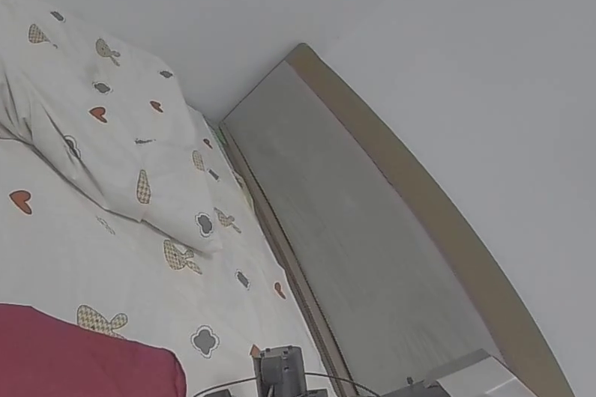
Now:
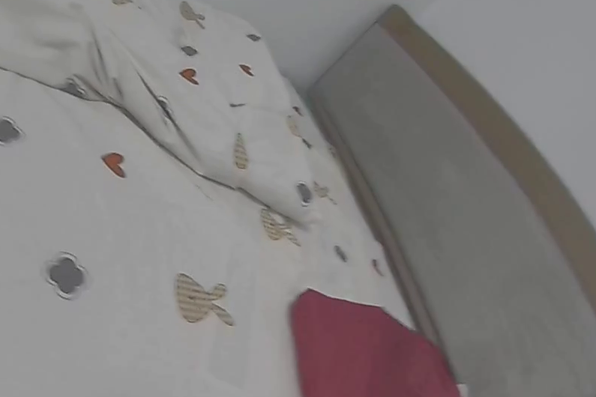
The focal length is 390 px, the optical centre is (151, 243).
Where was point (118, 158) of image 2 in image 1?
[25, 195]
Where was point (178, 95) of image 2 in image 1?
[85, 134]
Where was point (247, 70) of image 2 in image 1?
[156, 107]
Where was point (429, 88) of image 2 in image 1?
[330, 122]
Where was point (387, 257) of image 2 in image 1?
[289, 279]
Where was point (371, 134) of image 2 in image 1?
[276, 165]
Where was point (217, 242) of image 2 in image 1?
[119, 273]
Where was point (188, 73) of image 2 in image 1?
[98, 111]
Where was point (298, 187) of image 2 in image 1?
[199, 219]
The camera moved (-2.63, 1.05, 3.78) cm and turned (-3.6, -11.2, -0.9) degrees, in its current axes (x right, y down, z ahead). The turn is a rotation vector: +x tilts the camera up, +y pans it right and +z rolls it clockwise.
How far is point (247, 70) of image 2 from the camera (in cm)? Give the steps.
Same point in image 1: (156, 107)
Lens distortion: too large to triangulate
Depth ≈ 81.6 cm
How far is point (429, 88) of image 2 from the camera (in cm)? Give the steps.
Same point in image 1: (330, 122)
Lens distortion: too large to triangulate
Depth ≈ 81.6 cm
